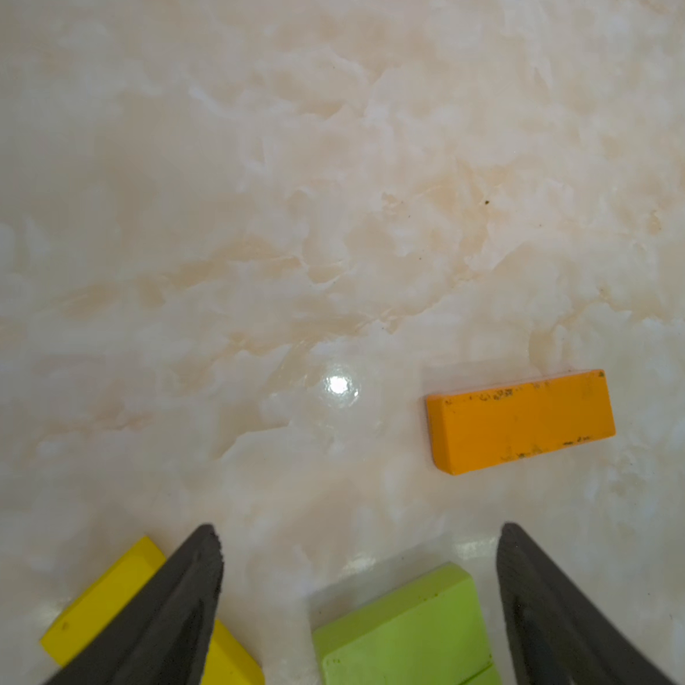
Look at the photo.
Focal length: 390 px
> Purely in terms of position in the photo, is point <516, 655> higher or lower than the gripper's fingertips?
lower
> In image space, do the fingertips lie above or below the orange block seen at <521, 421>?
below
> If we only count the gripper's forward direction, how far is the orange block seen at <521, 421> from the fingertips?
0.065 m
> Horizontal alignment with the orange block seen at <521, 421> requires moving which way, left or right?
right
